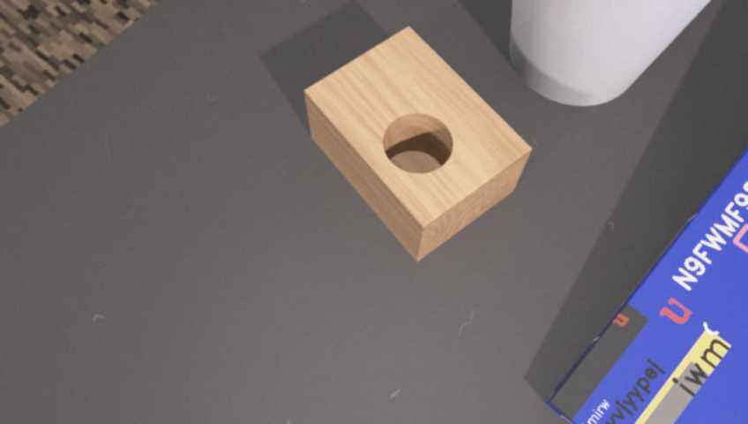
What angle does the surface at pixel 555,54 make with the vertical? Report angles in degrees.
8°
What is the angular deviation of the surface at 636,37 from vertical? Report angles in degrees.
8°
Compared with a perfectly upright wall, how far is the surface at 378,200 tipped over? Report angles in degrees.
0°
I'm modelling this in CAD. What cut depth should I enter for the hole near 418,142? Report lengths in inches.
1.1 inches
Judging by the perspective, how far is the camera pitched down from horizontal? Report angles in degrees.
65°
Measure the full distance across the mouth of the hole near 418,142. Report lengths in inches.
1.0 inches
